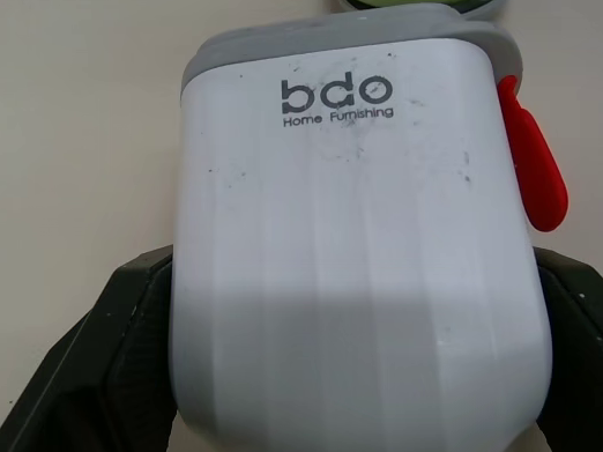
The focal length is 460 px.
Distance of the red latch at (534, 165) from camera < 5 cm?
no

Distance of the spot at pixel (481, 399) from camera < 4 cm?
no

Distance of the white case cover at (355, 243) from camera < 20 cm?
yes

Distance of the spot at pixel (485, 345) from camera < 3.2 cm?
no

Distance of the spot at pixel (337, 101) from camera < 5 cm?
no

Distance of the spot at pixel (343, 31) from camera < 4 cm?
no

